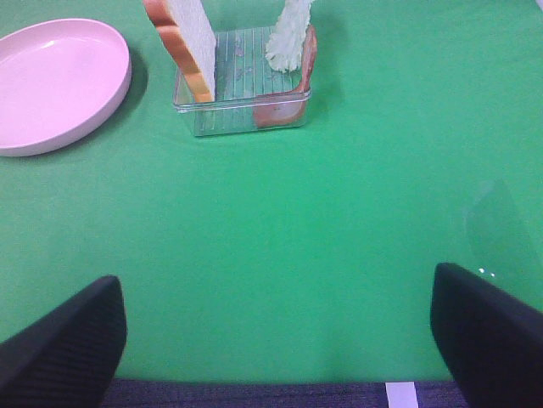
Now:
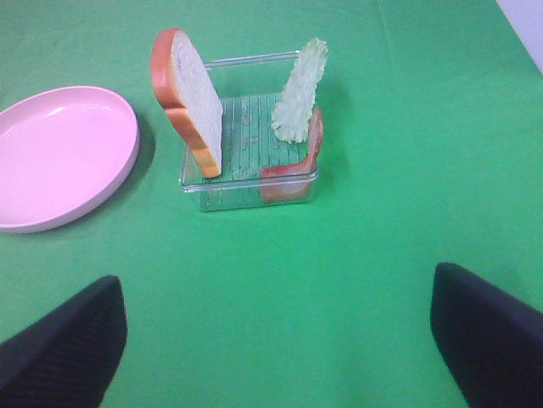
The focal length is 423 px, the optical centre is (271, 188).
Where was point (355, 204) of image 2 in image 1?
[348, 129]
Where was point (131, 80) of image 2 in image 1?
[123, 15]
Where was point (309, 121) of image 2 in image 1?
[303, 43]
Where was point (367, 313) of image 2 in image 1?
[357, 226]
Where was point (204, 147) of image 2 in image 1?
[196, 71]
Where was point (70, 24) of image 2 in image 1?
out of view
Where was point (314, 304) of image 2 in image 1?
[305, 220]
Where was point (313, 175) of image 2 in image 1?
[306, 94]
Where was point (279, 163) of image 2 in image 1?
[273, 91]
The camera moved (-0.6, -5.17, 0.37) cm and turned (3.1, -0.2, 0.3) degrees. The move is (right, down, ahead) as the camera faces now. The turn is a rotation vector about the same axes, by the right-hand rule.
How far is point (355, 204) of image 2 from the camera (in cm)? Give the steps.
Match in image 1: (348, 129)
Lens distortion: small
With the camera's turn undone = (348, 129) rotated by (-3.1, 0.2, -0.3) degrees = (349, 152)
Shift in y = 152 - 204 = -52 px
Pixels from centre = 152 - 188 = -36 px
Depth = (focal length · move down - pixels from centre · move ahead) / shift = (423 · (-5.17) - (-36) · 0.37) / (-52) = (-2186.91 - (-13.32)) / (-52) = -2173.59 / (-52) = 41.8 cm
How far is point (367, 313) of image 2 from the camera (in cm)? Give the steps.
Match in image 1: (357, 226)
Lens distortion: small
With the camera's turn undone = (357, 226) rotated by (-3.1, 0.2, -0.3) degrees = (359, 249)
Shift in y = 249 - 313 = -64 px
Pixels from centre = 249 - 188 = 61 px
Depth = (focal length · move down - pixels from centre · move ahead) / shift = (423 · (-5.17) - 61 · 0.37) / (-64) = (-2186.91 - 22.57) / (-64) = -2209.48 / (-64) = 34.5 cm
